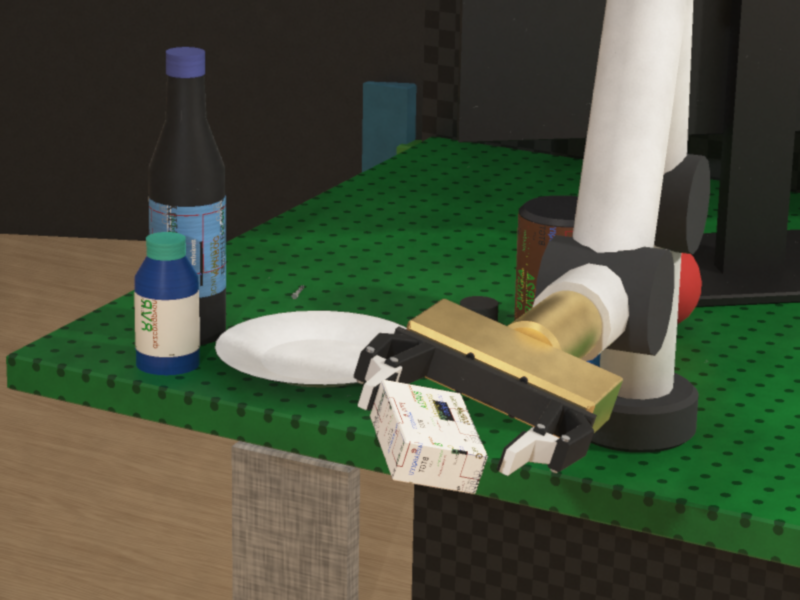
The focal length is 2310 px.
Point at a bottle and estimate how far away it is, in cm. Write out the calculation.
Position in the image: (192, 185)
Edge pixels: (149, 196), (224, 195)
Span in the image = sqrt((224 - 149)^2 + (196 - 195)^2) = 75 px
Physical span: about 5.8 cm
Depth = focal length * physical span / span in the image = 2310 * 5.8 / 75 = 178.6 cm
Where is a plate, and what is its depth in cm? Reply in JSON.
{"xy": [301, 346], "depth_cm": 182.5}
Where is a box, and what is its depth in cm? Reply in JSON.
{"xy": [428, 437], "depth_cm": 120.0}
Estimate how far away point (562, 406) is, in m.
1.293
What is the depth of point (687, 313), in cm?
186.9
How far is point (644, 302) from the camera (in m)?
1.457
